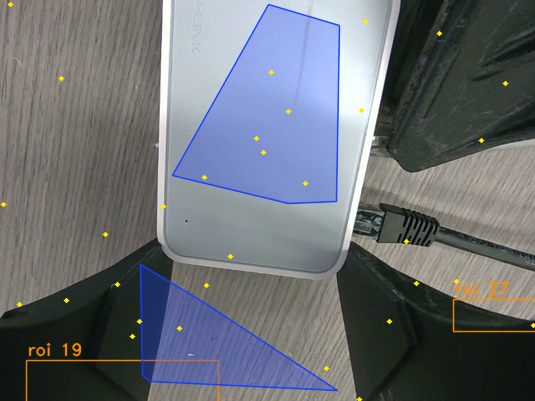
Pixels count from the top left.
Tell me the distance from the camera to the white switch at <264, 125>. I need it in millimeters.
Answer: It's about 116 millimetres away.
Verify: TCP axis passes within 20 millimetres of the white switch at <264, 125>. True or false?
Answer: false
